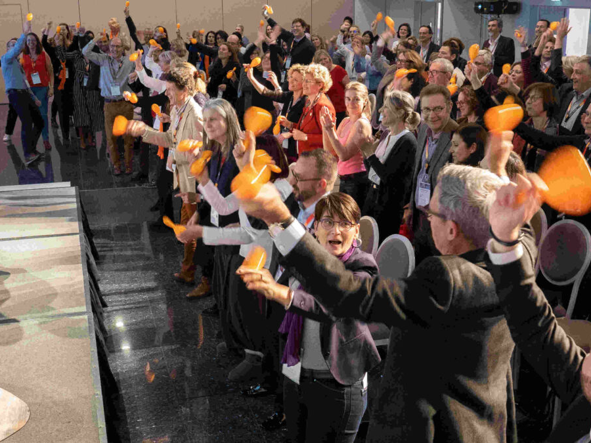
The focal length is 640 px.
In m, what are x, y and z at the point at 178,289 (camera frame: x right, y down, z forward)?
(-0.92, 0.53, 5.04)

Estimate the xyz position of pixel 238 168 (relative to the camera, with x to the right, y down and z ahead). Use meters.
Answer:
(-0.31, -0.29, 3.52)

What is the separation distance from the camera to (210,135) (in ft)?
12.0

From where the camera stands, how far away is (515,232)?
1287 millimetres

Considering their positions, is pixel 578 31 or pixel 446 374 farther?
pixel 578 31

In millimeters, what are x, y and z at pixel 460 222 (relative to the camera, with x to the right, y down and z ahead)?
(390, 2, 1507)

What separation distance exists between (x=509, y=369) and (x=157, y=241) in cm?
492

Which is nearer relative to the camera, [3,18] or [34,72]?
[34,72]

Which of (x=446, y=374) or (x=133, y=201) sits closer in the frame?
(x=446, y=374)

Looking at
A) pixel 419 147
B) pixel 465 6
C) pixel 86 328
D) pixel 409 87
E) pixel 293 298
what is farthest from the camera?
pixel 465 6

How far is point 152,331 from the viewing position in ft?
14.1

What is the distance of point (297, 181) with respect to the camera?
289 centimetres

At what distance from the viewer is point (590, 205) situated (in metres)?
1.37

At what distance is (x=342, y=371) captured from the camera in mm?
2227

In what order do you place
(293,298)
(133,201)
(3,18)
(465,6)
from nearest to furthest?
(293,298), (133,201), (465,6), (3,18)

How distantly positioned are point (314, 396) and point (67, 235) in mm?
2895

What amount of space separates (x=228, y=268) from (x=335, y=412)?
1.41m

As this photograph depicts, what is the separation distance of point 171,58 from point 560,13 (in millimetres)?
6860

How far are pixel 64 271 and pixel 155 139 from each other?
1350mm

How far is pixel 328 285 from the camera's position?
140 centimetres

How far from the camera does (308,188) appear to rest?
2.85m

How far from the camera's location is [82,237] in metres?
4.59

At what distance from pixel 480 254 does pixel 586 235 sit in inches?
76.2
